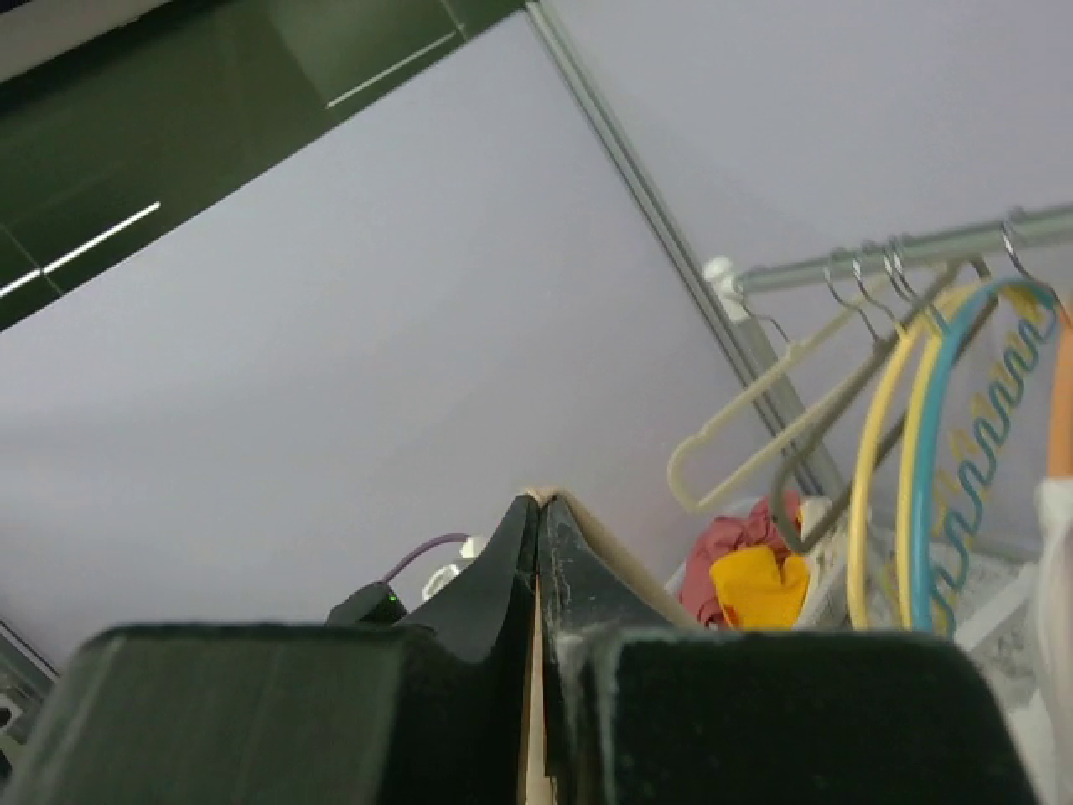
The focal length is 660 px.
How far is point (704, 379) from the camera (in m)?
1.090
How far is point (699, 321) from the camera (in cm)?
107.8
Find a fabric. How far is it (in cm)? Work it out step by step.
Location: (761, 591)
Opposite edges: (715, 586), (807, 586)
Size in pixels = 807 − 715 = 92 px
True size ≈ 12.4 cm
Depth = focal length × true size / size in pixels = 660 × 12.4 / 92 = 89.0 cm
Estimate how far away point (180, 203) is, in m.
2.051
